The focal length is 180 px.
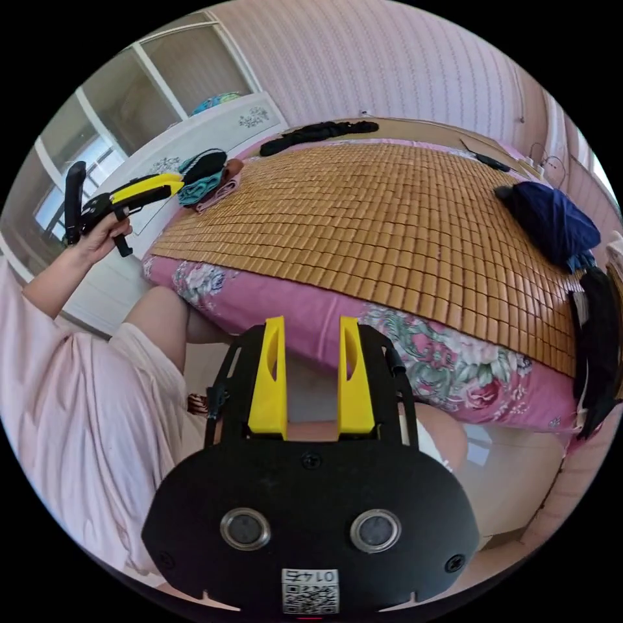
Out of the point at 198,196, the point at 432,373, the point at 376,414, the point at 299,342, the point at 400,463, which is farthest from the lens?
the point at 198,196

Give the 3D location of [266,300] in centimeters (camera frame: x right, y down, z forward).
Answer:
(-8.6, -3.2, 36.8)

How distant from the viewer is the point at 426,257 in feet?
0.960

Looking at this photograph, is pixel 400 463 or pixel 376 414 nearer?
pixel 400 463

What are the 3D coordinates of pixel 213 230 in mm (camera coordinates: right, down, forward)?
(-344, -312, 571)

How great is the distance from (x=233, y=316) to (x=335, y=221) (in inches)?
13.14

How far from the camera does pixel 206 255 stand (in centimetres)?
50.9

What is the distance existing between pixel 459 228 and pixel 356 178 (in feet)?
1.181

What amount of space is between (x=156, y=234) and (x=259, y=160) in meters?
0.821

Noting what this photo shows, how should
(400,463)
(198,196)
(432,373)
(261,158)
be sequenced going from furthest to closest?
(261,158), (198,196), (432,373), (400,463)

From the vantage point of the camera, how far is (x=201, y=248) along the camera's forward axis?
1.779 ft

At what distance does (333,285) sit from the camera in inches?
12.76

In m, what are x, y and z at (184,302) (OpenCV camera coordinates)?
(-0.426, -0.047, 0.544)

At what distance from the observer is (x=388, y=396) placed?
0.219 ft

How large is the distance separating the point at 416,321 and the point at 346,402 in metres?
0.252

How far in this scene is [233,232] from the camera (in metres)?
0.514

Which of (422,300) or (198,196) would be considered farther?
(198,196)

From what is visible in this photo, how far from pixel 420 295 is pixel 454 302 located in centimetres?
6.3

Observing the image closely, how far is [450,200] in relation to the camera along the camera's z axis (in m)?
0.341

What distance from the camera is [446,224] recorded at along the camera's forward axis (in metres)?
0.310

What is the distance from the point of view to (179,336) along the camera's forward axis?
0.450 metres

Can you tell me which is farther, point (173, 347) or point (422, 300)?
point (173, 347)

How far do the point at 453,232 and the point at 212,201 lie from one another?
3.188ft
